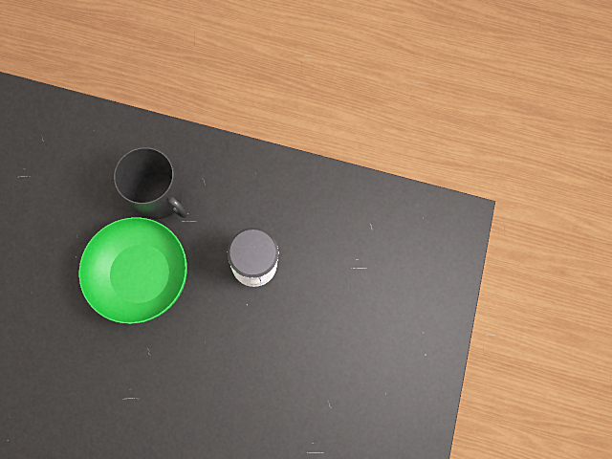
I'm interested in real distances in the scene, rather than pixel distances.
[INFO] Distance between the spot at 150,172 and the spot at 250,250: 24.6 cm
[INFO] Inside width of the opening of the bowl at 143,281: 16.2 cm
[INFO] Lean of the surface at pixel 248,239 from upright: 90 degrees
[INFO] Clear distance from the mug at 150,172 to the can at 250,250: 8.9 cm
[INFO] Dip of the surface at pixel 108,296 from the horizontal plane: 32 degrees
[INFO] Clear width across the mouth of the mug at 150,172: 8.5 cm
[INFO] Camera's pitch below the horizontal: 76 degrees
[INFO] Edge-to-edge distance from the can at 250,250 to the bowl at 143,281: 6.8 cm
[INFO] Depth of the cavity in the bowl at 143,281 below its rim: 4.4 cm
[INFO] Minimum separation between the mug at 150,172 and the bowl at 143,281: 0.7 cm
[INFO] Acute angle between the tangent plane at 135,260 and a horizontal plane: 0 degrees
